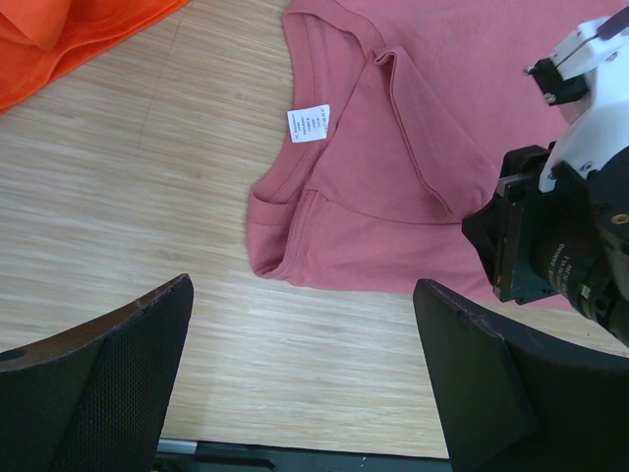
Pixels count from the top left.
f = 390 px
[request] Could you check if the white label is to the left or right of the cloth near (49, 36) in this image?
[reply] right
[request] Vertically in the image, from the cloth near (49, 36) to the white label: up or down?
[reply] down
